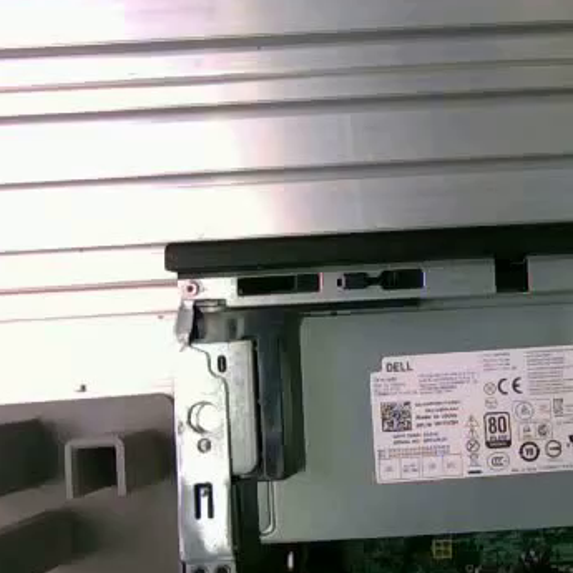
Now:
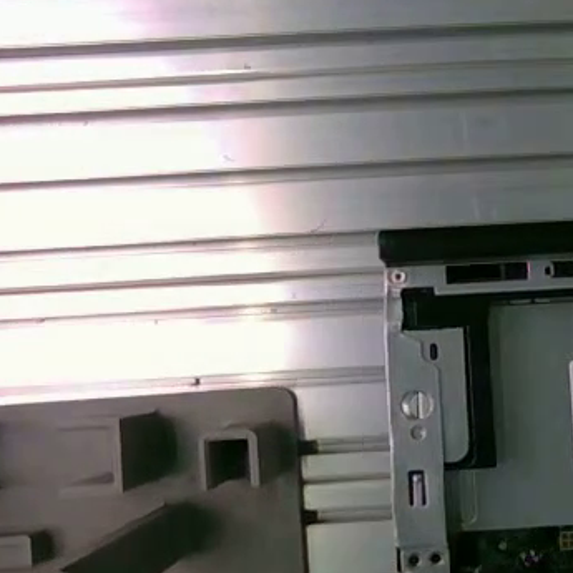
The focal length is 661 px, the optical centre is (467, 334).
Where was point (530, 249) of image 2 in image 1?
[323, 261]
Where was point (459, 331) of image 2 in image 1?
[248, 343]
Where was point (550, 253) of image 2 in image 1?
[343, 264]
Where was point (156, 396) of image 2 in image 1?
[42, 402]
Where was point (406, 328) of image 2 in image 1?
[194, 340]
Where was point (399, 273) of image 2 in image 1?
[191, 285]
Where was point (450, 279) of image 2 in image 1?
[242, 291]
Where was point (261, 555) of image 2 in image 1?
[142, 562]
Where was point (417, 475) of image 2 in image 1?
[204, 488]
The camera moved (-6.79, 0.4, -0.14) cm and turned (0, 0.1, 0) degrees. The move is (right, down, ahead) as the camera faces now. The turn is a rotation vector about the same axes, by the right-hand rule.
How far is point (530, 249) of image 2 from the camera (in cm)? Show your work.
Same point in image 1: (323, 261)
Lens distortion: small
With the camera's turn undone = (323, 261) rotated by (0, -0.1, 0) degrees = (322, 261)
Disparity in x = 322 - 530 = -208 px
Pixels from centre = 322 - 467 = -145 px
Depth = (focal length × move right - pixels from centre × move ahead) / disparity = (661 × (-6.79) - (-145) × (-0.14)) / (-208) = (-4488.19 - 20.3) / (-208) = -4508.49 / (-208) = 21.7 cm
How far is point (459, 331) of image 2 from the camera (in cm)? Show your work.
Same point in image 1: (248, 343)
Lens distortion: small
With the camera's turn undone = (248, 343) rotated by (0, -0.1, 0) degrees = (247, 343)
Disparity in x = 247 - 459 = -212 px
Pixels from centre = 247 - 467 = -220 px
Depth = (focal length × move right - pixels from centre × move ahead) / disparity = (661 × (-6.79) - (-220) × (-0.14)) / (-212) = (-4488.19 - 30.8) / (-212) = -4518.99 / (-212) = 21.3 cm
